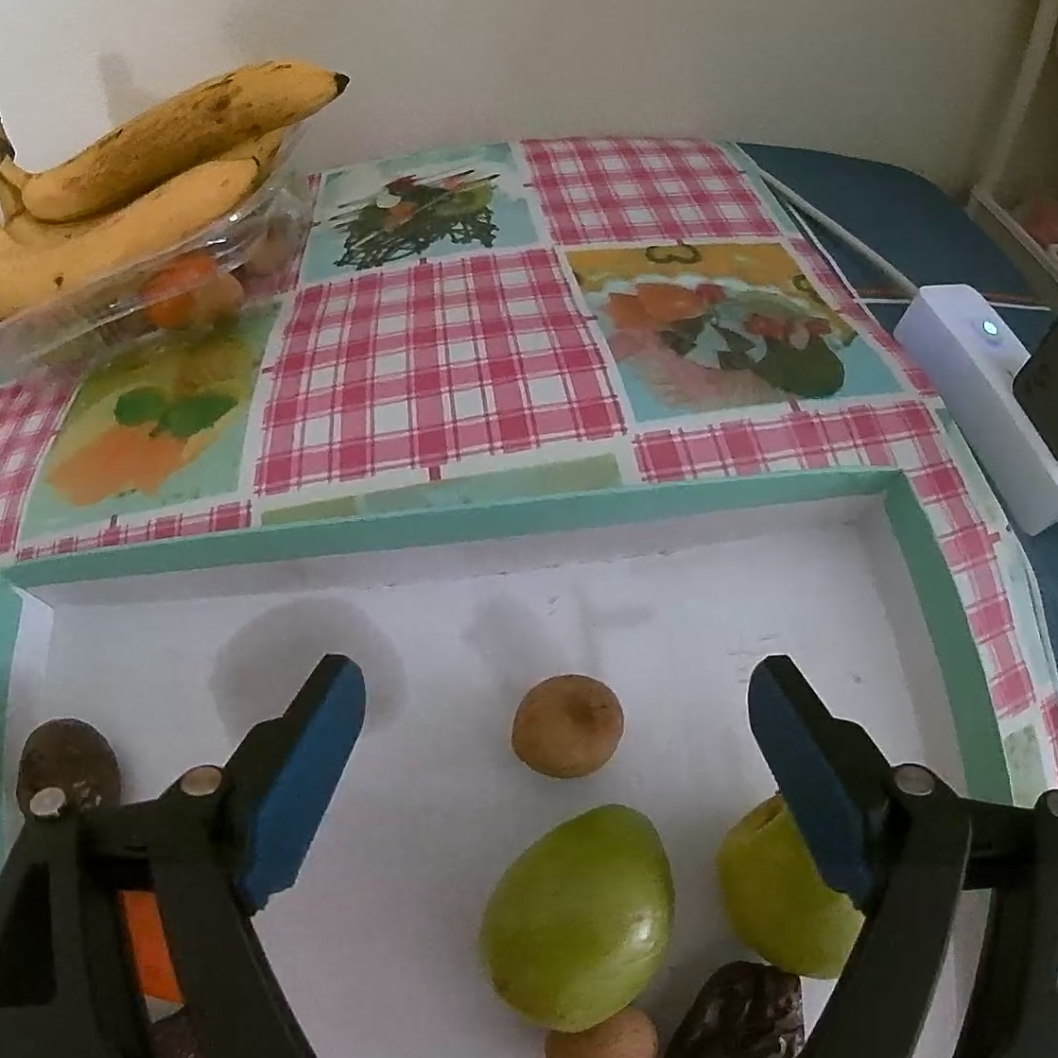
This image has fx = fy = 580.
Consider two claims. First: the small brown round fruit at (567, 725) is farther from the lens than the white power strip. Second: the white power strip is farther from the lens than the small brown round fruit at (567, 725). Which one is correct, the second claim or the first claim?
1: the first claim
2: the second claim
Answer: 2: the second claim
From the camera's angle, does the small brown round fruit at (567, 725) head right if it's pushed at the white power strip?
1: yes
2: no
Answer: 1: yes
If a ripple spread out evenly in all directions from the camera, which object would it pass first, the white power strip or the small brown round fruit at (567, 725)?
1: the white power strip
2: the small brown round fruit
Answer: 2: the small brown round fruit
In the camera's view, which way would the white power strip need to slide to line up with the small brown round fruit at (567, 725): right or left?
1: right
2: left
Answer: 2: left
